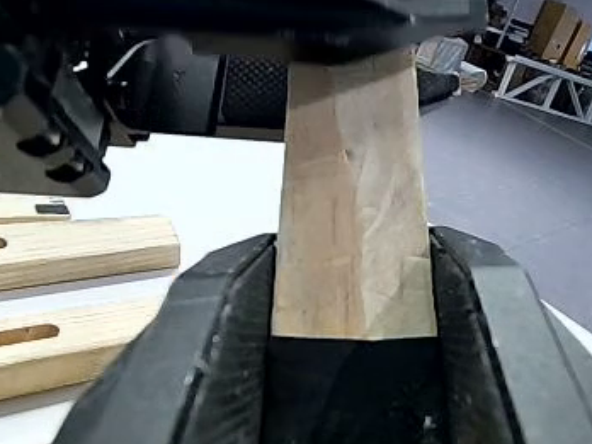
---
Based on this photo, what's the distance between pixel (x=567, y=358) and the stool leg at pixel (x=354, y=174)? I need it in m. about 0.051 m
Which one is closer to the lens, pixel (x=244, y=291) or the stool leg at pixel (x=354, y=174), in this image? pixel (x=244, y=291)
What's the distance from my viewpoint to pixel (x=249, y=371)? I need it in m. about 0.077 m
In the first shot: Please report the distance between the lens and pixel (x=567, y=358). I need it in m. about 0.060 m
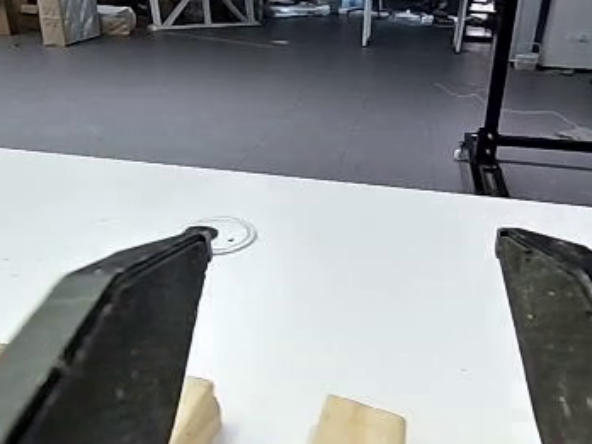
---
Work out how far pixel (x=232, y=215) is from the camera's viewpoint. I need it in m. about 0.431 m
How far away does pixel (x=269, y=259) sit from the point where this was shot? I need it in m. about 0.366 m
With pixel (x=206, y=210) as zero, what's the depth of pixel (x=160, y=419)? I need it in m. about -0.355 m
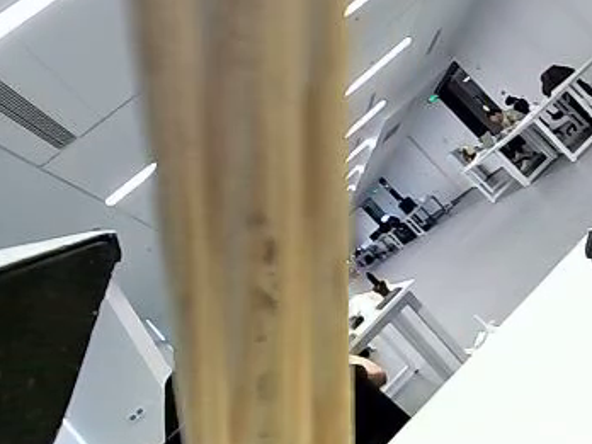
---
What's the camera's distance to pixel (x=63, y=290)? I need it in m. about 0.084 m
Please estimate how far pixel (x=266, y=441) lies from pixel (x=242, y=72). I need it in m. about 0.070 m
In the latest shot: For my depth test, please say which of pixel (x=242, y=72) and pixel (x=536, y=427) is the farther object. pixel (x=536, y=427)
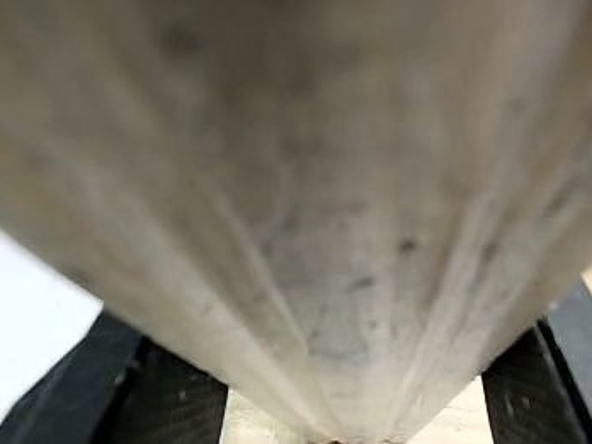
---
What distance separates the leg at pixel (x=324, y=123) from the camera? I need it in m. about 0.040 m
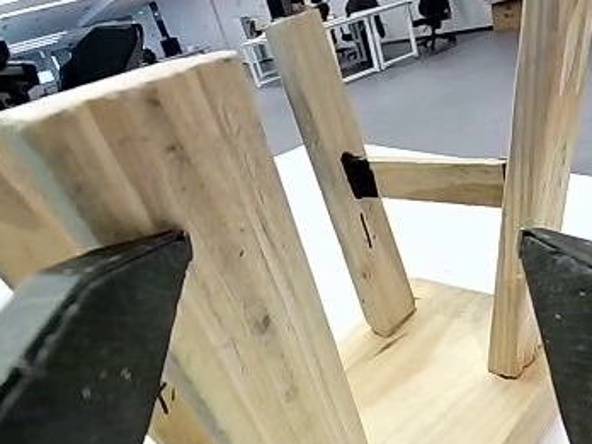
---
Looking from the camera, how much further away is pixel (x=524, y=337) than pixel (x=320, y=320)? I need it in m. about 0.098 m
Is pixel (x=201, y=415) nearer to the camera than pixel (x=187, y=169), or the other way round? pixel (x=187, y=169)
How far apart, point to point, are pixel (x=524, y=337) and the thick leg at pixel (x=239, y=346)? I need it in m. about 0.174 m
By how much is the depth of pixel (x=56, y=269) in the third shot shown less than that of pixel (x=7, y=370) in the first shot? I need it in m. 0.158 m
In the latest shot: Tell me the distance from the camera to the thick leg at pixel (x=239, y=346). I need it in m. about 0.127 m
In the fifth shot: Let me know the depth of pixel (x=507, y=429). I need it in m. about 0.235 m
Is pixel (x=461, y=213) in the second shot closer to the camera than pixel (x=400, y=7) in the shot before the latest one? no
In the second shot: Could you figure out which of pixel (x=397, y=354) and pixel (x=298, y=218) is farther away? pixel (x=298, y=218)
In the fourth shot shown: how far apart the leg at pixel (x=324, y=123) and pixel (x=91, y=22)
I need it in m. about 0.017 m
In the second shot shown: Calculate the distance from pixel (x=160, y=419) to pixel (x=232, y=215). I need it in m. about 0.351 m
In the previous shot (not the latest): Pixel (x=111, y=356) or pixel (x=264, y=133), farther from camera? pixel (x=111, y=356)
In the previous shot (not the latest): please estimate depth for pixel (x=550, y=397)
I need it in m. about 0.060 m
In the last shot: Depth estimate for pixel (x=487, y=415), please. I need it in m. about 0.247 m
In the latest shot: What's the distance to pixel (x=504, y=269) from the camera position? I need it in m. about 0.225 m
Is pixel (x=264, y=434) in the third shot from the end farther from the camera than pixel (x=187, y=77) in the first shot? no
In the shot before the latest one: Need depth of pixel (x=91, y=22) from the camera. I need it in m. about 0.035 m
